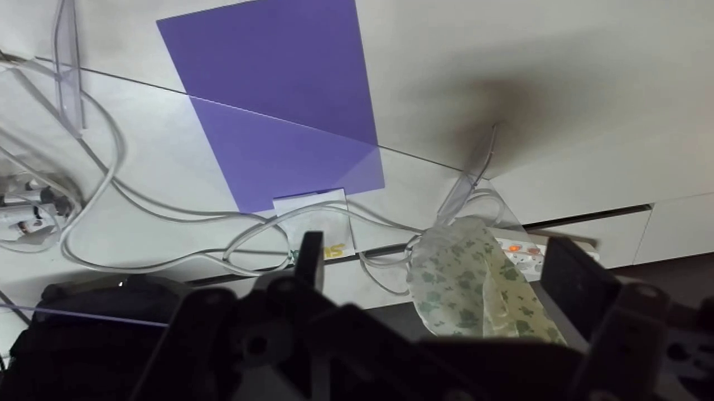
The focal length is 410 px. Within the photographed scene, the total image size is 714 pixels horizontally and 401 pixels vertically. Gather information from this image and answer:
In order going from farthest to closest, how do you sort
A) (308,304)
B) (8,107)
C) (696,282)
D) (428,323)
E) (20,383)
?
1. (696,282)
2. (20,383)
3. (8,107)
4. (428,323)
5. (308,304)

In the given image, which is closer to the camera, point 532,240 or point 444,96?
point 444,96

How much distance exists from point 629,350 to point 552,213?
76.8 centimetres

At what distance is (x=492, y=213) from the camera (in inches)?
29.68

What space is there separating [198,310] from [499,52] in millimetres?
599

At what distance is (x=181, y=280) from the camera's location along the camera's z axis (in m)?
0.803

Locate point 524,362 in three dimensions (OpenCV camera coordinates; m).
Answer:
(0.036, 0.035, 0.090)

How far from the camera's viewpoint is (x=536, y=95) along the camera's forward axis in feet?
2.085

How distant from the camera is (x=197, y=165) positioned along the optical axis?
65.6 cm

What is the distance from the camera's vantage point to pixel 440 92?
62.0 cm

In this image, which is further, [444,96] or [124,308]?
[124,308]

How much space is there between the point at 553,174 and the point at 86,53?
748 millimetres

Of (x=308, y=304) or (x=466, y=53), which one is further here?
(x=466, y=53)

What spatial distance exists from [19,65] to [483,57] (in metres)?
0.632

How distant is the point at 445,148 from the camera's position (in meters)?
0.679

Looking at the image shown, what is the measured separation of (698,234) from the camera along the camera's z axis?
0.860 m

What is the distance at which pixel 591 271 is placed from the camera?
130 mm

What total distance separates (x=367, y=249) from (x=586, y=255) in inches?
26.02

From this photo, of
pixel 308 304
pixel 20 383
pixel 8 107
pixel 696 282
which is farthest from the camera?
pixel 696 282

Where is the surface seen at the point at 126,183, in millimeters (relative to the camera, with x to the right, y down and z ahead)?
(-377, -31, 663)

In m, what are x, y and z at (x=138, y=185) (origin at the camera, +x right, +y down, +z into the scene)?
(-0.360, -0.029, 0.668)

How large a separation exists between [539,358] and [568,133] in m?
0.684

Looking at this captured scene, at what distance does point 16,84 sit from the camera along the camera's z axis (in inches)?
21.91
